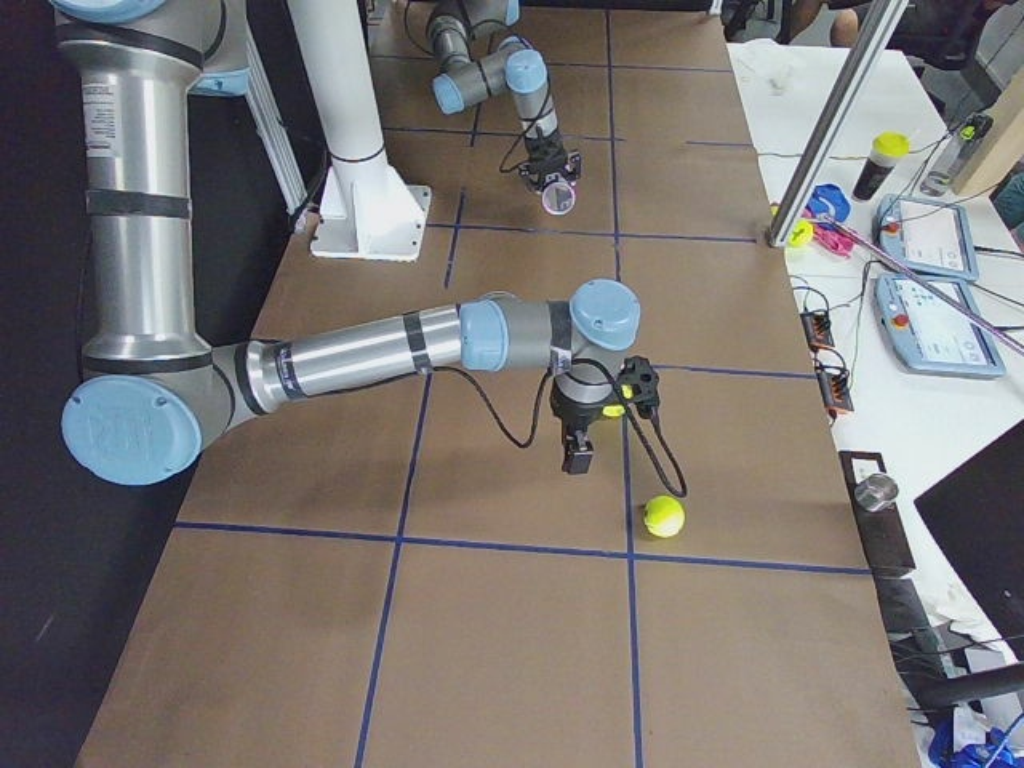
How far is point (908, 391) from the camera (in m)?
1.325
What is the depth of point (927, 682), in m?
0.973
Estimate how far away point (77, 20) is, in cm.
50.3
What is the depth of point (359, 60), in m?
1.118
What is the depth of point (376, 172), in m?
1.317
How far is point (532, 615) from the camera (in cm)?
95.2
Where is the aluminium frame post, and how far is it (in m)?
(879, 24), 1.016 m
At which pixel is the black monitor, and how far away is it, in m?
(976, 509), 0.881 m
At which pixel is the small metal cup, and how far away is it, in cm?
(874, 493), 107.8 cm
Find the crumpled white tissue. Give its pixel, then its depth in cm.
(770, 68), 210.7 cm
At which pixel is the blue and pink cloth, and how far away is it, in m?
(831, 200), 1.676 m
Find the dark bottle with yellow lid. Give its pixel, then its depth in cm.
(887, 148), 155.9 cm
